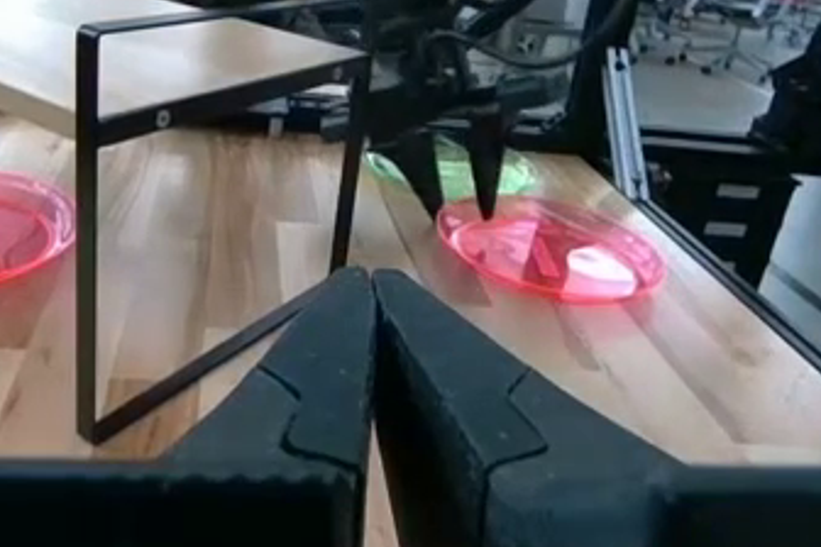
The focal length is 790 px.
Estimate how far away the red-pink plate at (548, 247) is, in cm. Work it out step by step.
True size ≈ 16.2 cm
Opposite edges: (438, 217), (661, 280)
Size in pixels = √((661 − 438)² + (280 − 217)²) = 232 px
Distance = focal length × true size ÷ size in pixels = 790 × 16.2 ÷ 232 = 55.2 cm
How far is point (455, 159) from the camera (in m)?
0.72
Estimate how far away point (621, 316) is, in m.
0.50
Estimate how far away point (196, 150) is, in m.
0.69
